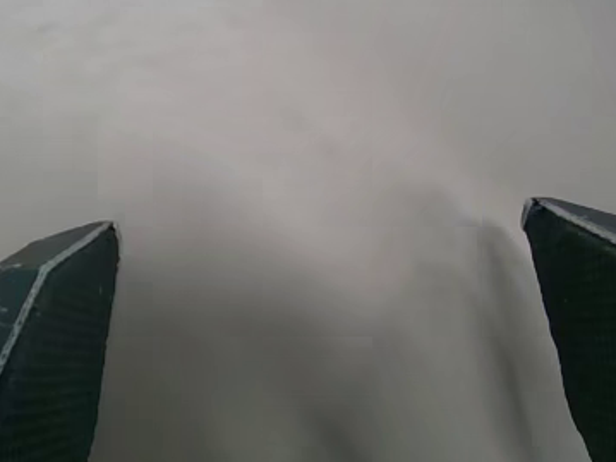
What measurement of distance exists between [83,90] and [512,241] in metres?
0.080

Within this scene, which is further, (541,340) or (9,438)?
(541,340)

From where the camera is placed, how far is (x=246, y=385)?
3.83 inches

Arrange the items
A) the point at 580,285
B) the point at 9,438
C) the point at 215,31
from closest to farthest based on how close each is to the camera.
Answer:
1. the point at 9,438
2. the point at 580,285
3. the point at 215,31

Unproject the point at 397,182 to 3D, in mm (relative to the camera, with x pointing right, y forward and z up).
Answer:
(15, 119, 8)

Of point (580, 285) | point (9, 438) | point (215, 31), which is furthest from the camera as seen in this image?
point (215, 31)

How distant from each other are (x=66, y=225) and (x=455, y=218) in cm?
6.4

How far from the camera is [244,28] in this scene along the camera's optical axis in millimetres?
134

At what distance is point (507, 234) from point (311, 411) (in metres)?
0.045

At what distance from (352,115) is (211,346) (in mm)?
51

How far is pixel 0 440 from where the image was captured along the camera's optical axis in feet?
0.198

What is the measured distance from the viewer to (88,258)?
9.0 centimetres

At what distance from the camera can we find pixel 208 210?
110 millimetres

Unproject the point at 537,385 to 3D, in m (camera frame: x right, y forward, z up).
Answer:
(0.034, 0.104, -0.023)

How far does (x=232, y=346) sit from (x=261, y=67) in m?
0.056

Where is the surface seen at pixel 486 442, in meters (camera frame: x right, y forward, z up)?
(0.025, 0.099, -0.030)

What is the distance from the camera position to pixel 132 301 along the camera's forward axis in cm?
10.0

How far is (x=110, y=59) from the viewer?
125mm

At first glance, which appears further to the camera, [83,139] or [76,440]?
[83,139]

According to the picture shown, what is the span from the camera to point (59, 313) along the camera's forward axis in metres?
0.077

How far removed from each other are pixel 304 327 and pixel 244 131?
0.125ft

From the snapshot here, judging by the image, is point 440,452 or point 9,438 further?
point 440,452

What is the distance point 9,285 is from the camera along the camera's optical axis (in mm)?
71
